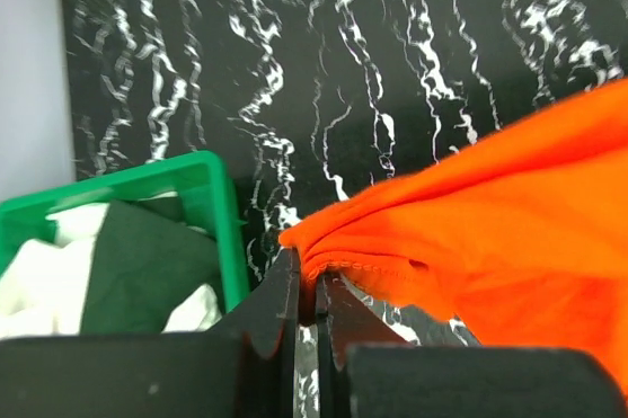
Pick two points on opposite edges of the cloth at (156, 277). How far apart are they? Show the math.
Actual span ≈ 10.0 cm
Edge pixels: (92, 265), (199, 285)
Span in the image = √((199 - 92)² + (285 - 265)²) = 109 px
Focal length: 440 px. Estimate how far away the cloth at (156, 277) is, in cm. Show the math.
Depth = focal length × actual span / span in the image = 440 × 10.0 / 109 = 40.4 cm
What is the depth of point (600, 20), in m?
0.38
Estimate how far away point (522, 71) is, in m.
0.39
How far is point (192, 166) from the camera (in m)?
0.38
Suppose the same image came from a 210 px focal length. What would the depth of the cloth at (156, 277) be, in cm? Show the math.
Depth = focal length × actual span / span in the image = 210 × 10.0 / 109 = 19.3 cm
